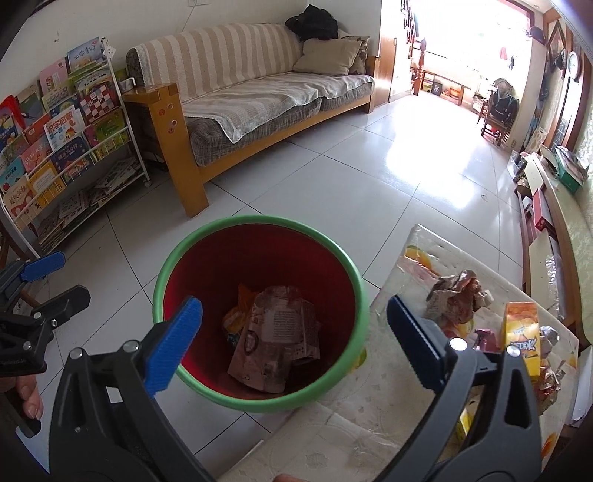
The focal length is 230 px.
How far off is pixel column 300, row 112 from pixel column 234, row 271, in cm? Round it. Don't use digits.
one hundred four centimetres
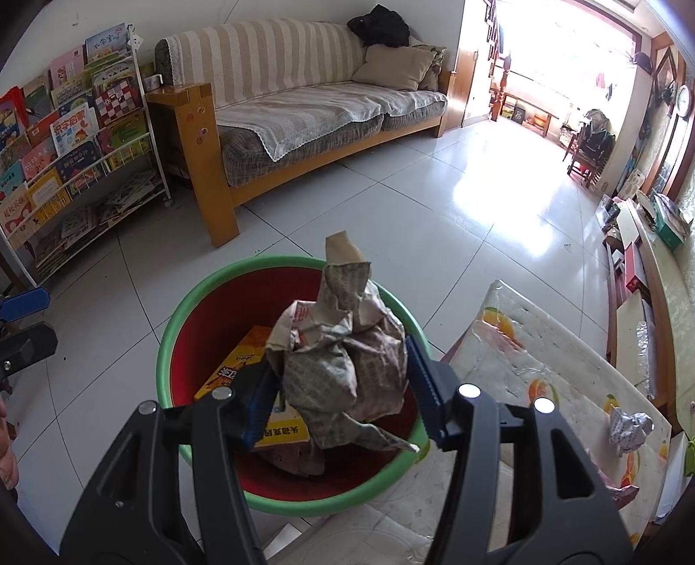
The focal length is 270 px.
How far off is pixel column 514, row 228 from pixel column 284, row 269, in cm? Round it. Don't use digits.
one hundred thirty centimetres
